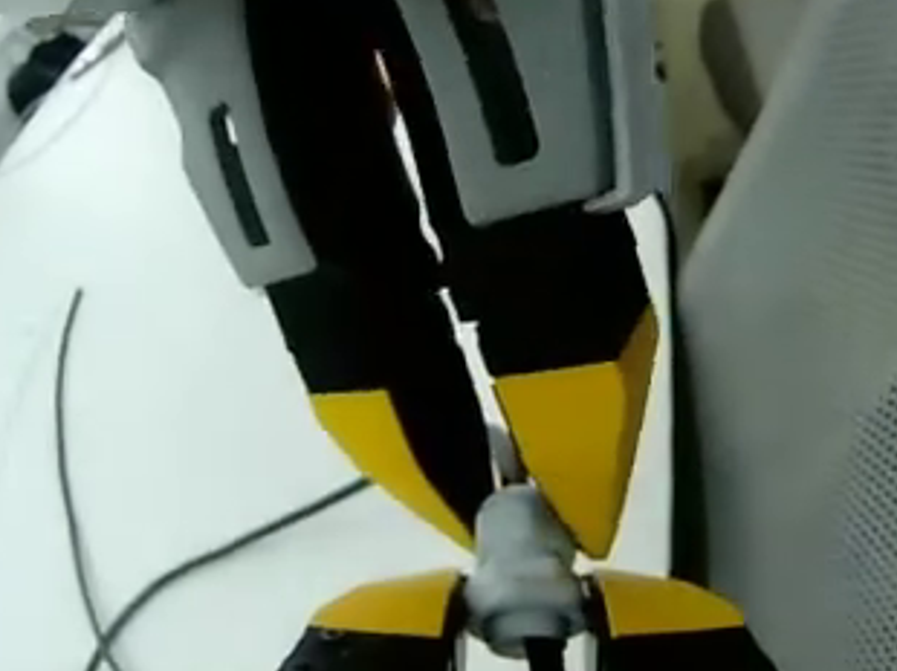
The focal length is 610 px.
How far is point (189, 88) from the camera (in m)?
0.091
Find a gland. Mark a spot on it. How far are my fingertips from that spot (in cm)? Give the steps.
Where the fingertips would meet: pixel (540, 585), depth: about 11.6 cm
Gland: pixel (522, 568), depth: about 9.9 cm
Ahead = object depth - fingertip depth = 9.9 - 11.6 = -1.7 cm
Right of the fingertips: about -0.4 cm
Down from the fingertips: about -1.2 cm
Straight-line distance = sqrt(ahead^2 + right^2 + down^2) = sqrt((-1.7)^2 + (-0.4)^2 + (-1.2)^2) = 2.1 cm
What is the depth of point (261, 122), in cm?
9.0
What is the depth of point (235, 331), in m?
0.382
